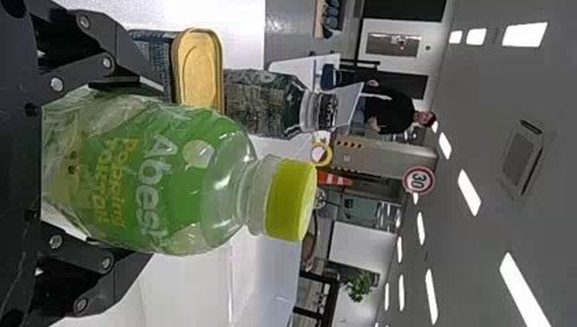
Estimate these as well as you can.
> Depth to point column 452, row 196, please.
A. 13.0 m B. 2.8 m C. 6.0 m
C
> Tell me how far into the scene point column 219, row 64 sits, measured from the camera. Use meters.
0.2 m.
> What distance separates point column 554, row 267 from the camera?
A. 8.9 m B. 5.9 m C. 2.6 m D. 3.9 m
C
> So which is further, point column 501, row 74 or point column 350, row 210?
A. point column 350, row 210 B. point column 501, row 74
A
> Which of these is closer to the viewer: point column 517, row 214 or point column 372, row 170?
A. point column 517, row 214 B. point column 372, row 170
A
